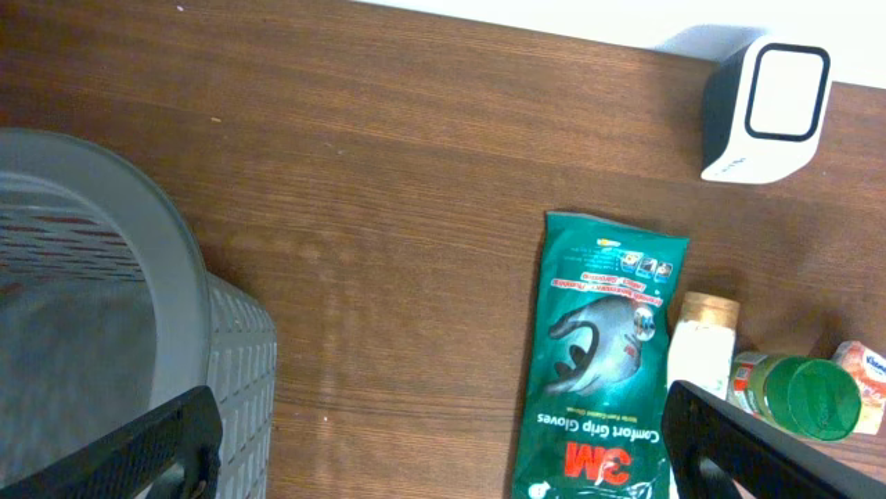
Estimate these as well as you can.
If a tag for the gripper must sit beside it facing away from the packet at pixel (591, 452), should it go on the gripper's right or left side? Left.
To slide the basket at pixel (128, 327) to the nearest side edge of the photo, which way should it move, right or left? Left.
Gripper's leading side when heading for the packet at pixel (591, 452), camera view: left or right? Right.
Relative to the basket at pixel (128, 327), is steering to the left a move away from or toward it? Toward.
